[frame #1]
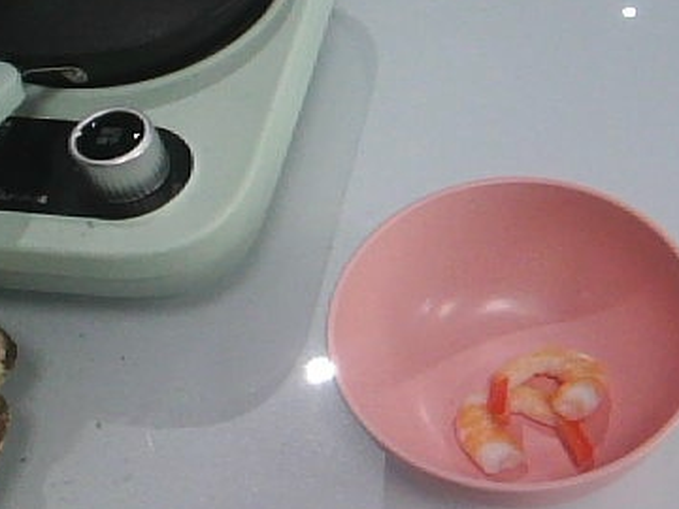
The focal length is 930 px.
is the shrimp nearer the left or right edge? right
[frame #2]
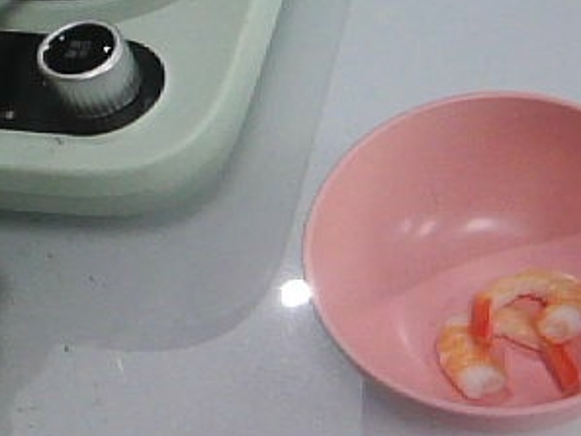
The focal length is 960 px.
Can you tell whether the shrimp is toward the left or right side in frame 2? right
